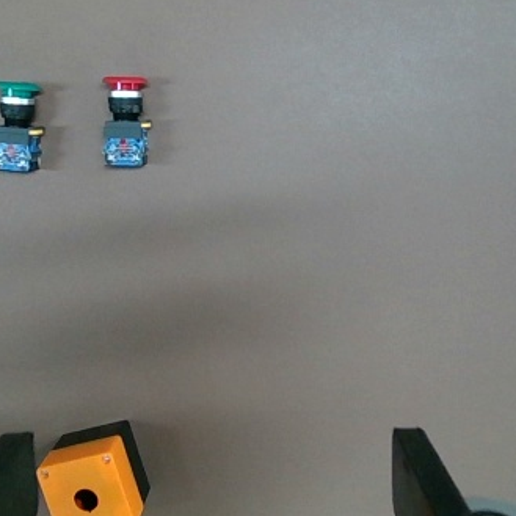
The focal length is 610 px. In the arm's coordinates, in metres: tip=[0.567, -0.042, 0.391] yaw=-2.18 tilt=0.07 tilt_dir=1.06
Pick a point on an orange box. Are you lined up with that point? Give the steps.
Orange box: at (91, 476)
Spot straight below the gripper: (270, 232)
Error right in the picture ≈ -0.158 m
Error up in the picture ≈ -0.208 m
Picture right, in the arm's axes = (cos(yaw), sin(yaw)) = (cos(-2.18), sin(-2.18)) = (-0.572, -0.820)
Picture up, in the arm's axes = (-sin(yaw), cos(yaw)) = (0.820, -0.572)
Move = error right × picture right + error up × picture up = -0.158 × (-0.572, -0.820) + (-0.208) × (0.820, -0.572) = (-0.080, 0.249) m
Goal = tip + move = (0.567, -0.042) + (-0.080, 0.249) = (0.487, 0.207) m
Distance to move = √((-0.080)² + 0.249²) = 0.262 m
Lined up (within 0.02 m)? 0.262 ≥ 0.02, so no
